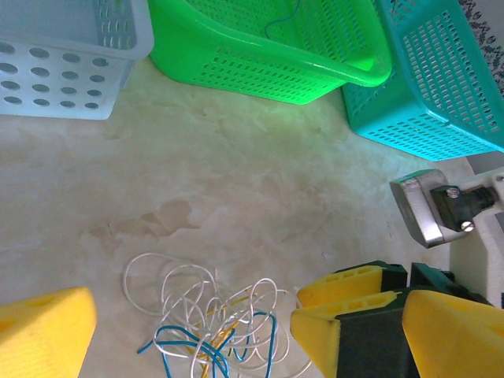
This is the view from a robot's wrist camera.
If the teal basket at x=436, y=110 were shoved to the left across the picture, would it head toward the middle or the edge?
the middle
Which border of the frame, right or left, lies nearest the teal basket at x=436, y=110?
right
